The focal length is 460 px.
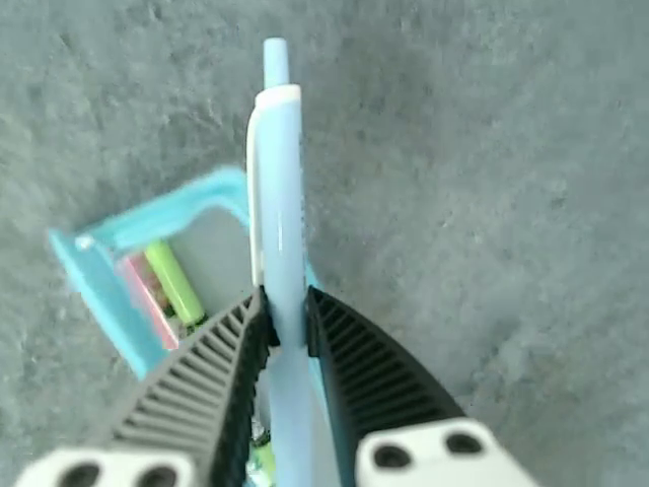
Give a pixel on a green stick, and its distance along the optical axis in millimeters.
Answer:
[174, 284], 231 millimeters

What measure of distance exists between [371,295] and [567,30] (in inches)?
7.02

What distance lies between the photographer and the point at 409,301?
25.8 centimetres

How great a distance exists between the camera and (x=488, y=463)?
2.75 inches

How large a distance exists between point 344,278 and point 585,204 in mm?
147

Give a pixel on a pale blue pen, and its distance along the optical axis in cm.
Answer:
(278,183), 11.8 cm

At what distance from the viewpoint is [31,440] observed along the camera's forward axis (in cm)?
24.0

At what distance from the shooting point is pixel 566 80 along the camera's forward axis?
0.253 meters

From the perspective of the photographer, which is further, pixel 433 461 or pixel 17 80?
pixel 17 80

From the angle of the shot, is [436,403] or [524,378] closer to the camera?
[436,403]

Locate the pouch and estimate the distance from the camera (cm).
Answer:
[141,217], 22.7 cm

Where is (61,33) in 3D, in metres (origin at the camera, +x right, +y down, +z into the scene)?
(-0.119, -0.099, 0.211)

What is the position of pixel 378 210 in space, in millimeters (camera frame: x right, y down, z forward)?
(31, -21, 247)

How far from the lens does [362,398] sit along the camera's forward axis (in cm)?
9.0

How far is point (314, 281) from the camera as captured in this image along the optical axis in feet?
0.807

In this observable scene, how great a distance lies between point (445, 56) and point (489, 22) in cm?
2.9

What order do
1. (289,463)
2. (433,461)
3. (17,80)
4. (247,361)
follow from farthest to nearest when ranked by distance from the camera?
(17,80) → (289,463) → (247,361) → (433,461)

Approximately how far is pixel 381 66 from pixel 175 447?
211mm

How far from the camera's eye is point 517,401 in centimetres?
28.0

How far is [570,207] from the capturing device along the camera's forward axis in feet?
0.868
